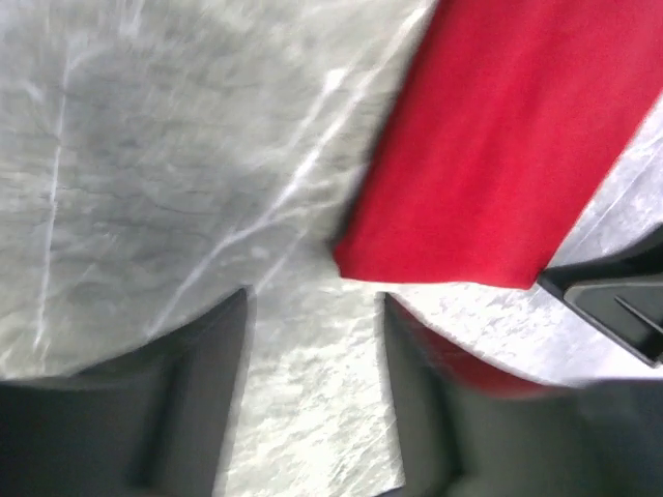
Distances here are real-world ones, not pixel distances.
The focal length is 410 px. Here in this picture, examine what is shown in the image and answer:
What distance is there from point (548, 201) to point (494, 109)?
0.107 metres

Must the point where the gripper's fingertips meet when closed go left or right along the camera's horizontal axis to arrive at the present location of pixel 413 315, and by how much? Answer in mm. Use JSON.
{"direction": "right", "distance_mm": 30}

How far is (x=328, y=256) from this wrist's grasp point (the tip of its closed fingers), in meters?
0.047

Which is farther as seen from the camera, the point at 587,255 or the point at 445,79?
the point at 587,255

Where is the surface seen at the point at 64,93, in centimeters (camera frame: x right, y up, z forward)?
(-7.1, 4.2, 10.7)

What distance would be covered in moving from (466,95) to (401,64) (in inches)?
1.36

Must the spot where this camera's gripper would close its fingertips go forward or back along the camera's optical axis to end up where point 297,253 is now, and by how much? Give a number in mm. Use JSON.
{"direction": "forward", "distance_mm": 32}

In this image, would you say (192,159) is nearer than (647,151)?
Yes

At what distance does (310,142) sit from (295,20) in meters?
0.042

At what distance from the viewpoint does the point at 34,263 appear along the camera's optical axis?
122 mm

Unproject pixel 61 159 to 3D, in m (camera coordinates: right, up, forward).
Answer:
(-0.076, 0.026, 0.114)

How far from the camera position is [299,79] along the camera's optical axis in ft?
0.468

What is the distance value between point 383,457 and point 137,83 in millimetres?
339

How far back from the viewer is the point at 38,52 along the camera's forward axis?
0.329 ft

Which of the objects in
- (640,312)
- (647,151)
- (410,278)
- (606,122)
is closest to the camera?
(410,278)

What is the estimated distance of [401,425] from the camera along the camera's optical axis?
11.2 centimetres

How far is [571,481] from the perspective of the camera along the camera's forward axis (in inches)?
1.55

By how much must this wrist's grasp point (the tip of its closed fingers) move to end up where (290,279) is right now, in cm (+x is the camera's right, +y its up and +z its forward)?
(-1.2, 0.5, 3.7)

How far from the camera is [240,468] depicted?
23.5 centimetres

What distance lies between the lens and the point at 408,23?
15.7 cm

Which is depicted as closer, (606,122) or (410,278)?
(410,278)

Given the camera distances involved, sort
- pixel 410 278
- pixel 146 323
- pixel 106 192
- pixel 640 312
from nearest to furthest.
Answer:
pixel 106 192
pixel 146 323
pixel 410 278
pixel 640 312

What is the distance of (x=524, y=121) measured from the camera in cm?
21.4

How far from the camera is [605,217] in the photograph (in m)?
0.375

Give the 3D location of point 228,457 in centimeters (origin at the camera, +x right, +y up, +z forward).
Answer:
(-5.6, -11.4, 22.3)

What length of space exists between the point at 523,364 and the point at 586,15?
355 millimetres

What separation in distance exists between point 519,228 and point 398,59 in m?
0.151
